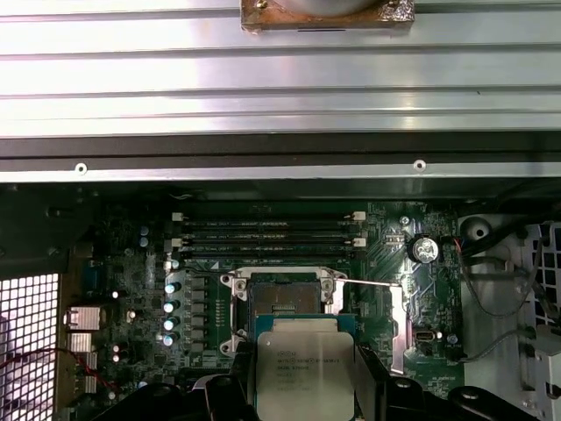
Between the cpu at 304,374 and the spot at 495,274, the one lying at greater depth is the spot at 495,274.
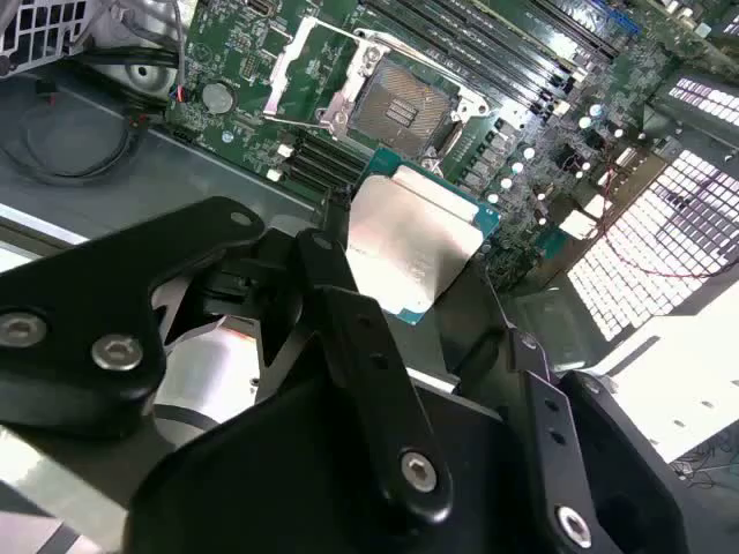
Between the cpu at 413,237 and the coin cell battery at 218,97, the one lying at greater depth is the coin cell battery.
